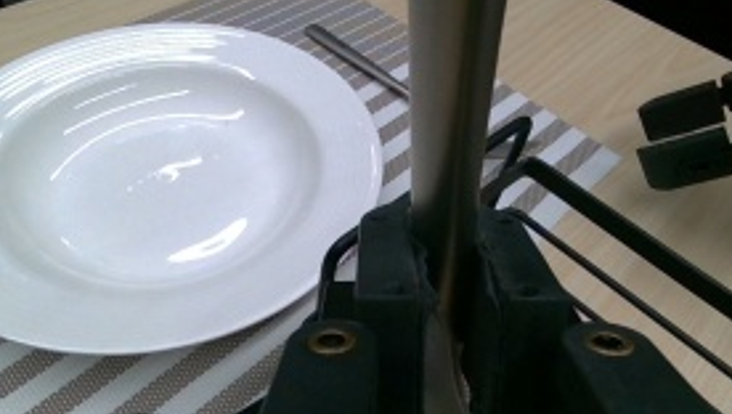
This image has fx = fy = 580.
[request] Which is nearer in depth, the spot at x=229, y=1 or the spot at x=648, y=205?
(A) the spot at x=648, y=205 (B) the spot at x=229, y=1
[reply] (A)
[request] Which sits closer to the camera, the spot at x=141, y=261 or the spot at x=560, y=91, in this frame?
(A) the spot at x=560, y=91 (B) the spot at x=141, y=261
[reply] (B)
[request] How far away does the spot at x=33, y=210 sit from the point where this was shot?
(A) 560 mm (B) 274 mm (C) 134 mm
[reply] (B)
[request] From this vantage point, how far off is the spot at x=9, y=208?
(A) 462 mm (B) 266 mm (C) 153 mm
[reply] (B)
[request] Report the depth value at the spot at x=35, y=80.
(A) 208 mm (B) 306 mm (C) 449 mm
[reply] (B)
